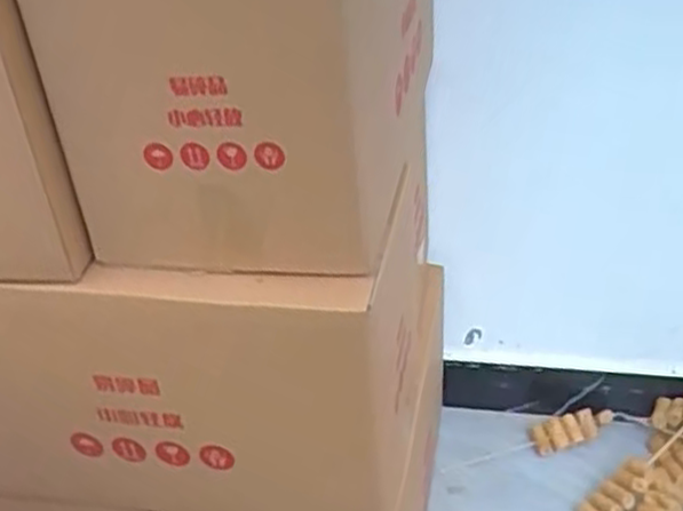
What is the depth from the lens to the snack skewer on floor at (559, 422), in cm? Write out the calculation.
Opposite edges: (442, 474), (615, 412)
Actual span across the view ≈ 22.5 cm
Apparent span = √((615 − 442)² + (474 − 412)²) = 184 px
Focal length ≈ 840 px
Depth = focal length × actual span ÷ apparent span = 840 × 22.5 ÷ 184 = 102.7 cm
